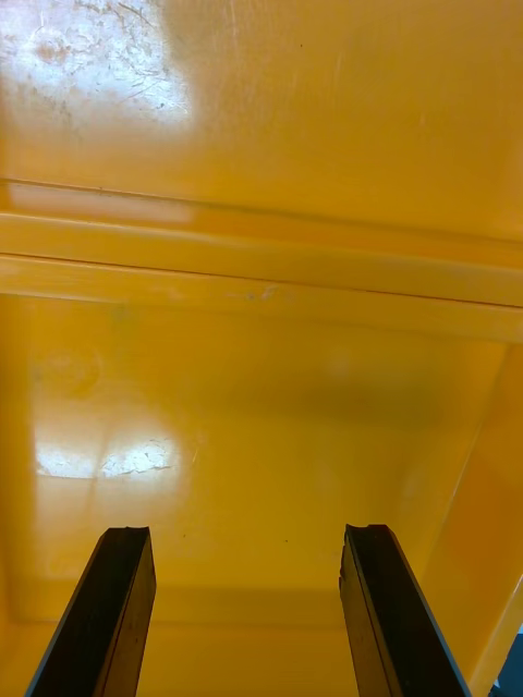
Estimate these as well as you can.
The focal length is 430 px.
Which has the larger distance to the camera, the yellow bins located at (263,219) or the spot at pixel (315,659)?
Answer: Of the yellow bins located at (263,219) and the spot at pixel (315,659), the one farther from the camera is the spot at pixel (315,659).
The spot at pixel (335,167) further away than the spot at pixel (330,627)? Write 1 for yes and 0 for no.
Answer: 0
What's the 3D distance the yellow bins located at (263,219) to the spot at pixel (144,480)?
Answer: The straight-line distance between the yellow bins located at (263,219) and the spot at pixel (144,480) is 17.6 cm.
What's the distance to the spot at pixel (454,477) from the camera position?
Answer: The spot at pixel (454,477) is at a depth of 28.3 cm.
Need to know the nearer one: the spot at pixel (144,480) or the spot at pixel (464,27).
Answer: Comparing the spot at pixel (144,480) and the spot at pixel (464,27), the smaller distance from the camera belongs to the spot at pixel (464,27).
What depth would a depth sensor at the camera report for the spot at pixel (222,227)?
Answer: From the viewpoint of this photo, the spot at pixel (222,227) is 18.9 cm away.
